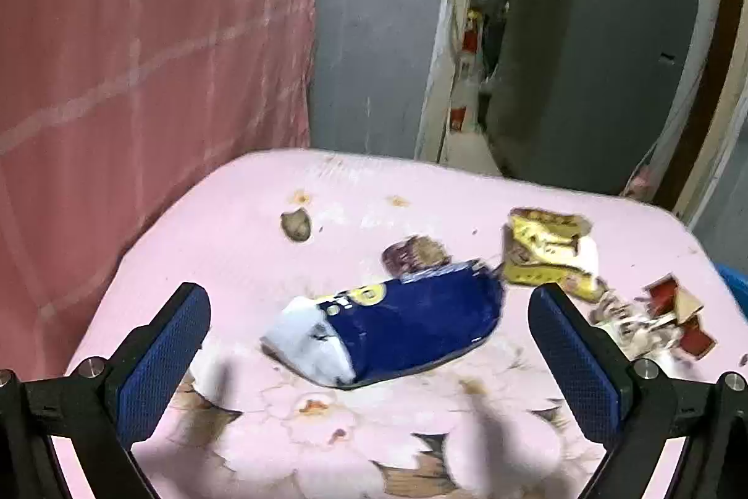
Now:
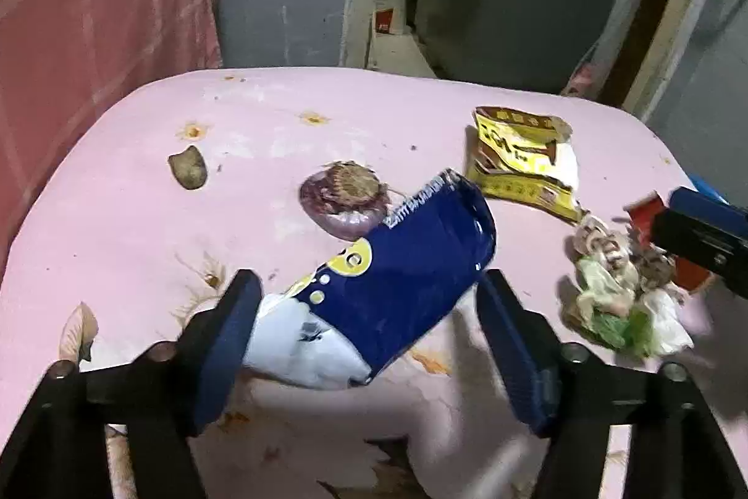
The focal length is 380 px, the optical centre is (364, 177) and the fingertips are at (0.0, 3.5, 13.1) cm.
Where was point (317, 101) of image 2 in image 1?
[400, 188]
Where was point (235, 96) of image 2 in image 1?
[334, 176]
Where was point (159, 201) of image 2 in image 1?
[269, 245]
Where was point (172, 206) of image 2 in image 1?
[280, 251]
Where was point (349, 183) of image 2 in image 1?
[424, 252]
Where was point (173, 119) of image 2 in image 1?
[282, 186]
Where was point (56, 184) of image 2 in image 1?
[172, 217]
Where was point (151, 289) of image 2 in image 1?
[260, 306]
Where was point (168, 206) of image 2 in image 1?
[277, 251]
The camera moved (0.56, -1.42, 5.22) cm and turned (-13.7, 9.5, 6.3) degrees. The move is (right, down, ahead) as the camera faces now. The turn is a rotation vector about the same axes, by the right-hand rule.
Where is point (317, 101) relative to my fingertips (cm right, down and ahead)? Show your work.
Match in image 1: (400, 188)
Lens distortion: small
Corrected for the turn = (400, 188) rotated by (13.7, -9.5, -6.3) degrees = (333, 95)
Parallax in x = 333 - 317 = 16 px
Pixels from centre = 333 - 364 = -31 px
Depth = (focal length * move right - pixels from centre * move ahead) / parallax = (380 * 0.56 - (-31) * 5.22) / 16 = (212.8 - (-161.82)) / 16 = 374.62 / 16 = 23.4 cm
Right of the camera = (x - centre x) * depth / focal length = (317 - 364) * 23.4 / 380 = -2.9 cm
Down from the camera = (y - centre y) * depth / focal length = (101 - 177) * 23.4 / 380 = -4.7 cm
From the fingertips = (right, down, depth) - fingertips = (-2.9, -4.7, 23.4) - (0.0, 3.5, 13.1) = (-2.9, -8.2, 10.3) cm
Between the fingers? no
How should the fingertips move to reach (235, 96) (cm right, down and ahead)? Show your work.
Match in image 1: (334, 176)
Lens distortion: too large to triangulate
Depth by eye: about 21.5 cm
Right of the camera: about -7.8 cm
Down from the camera: about -4.8 cm
From the fingertips = (right, down, depth) - fingertips = (-7.8, -4.8, 21.5) - (0.0, 3.5, 13.1) = (-7.8, -8.3, 8.4) cm
Between the fingers? no
